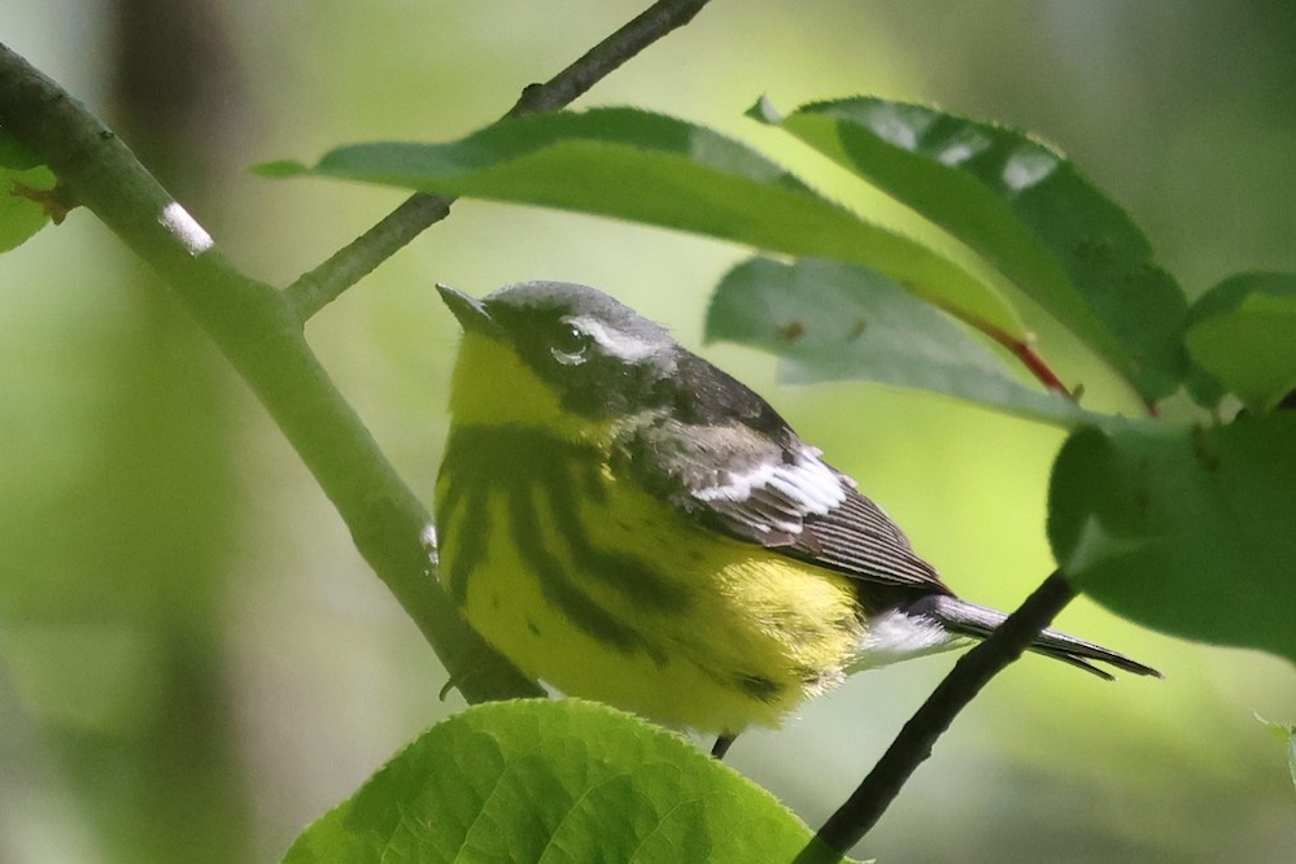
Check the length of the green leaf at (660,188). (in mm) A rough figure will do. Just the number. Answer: 95
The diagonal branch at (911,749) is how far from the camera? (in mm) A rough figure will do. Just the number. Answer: 339
